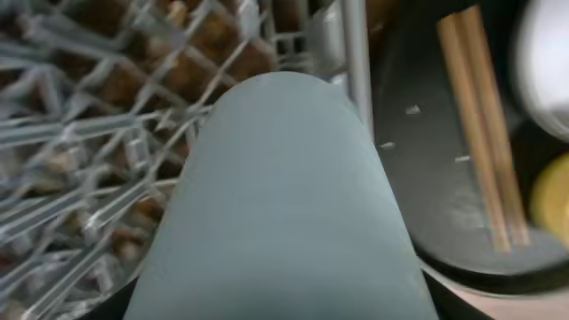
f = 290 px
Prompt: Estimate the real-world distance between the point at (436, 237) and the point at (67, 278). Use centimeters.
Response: 34.3 cm

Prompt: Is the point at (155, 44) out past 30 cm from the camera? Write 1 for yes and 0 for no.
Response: 0

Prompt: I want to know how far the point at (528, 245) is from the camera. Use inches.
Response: 11.8 in

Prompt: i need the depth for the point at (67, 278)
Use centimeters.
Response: 24.4 cm

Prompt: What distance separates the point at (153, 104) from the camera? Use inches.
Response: 9.2 in

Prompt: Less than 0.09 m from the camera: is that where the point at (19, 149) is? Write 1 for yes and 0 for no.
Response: 0

